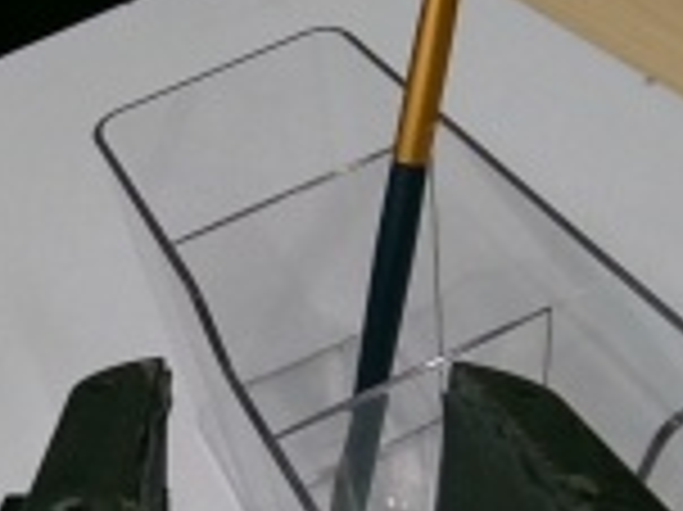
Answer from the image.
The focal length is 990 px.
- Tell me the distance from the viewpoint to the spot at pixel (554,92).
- 38.1 centimeters
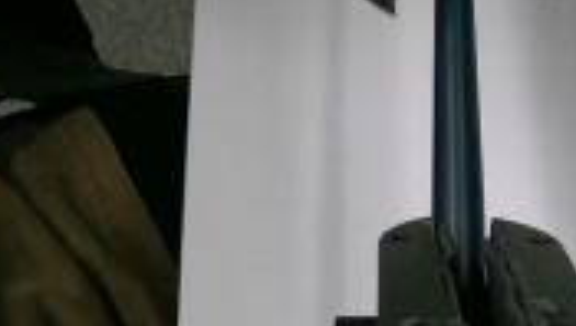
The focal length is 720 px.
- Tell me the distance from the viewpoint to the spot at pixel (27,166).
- 37.9 centimeters
